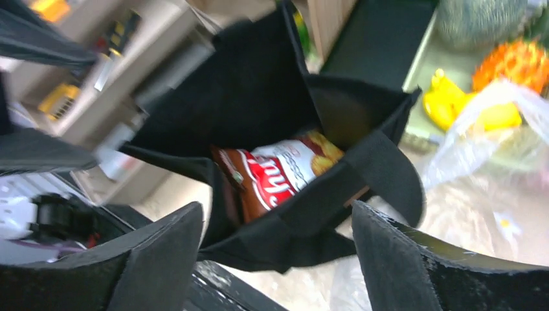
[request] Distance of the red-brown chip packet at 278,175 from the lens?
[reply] 0.382 m
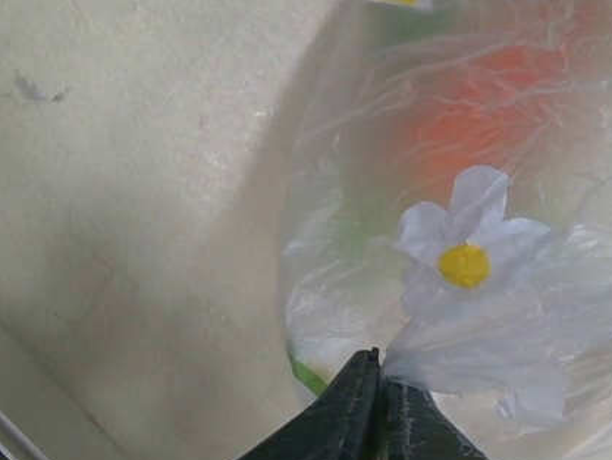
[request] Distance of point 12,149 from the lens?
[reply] 0.265 m
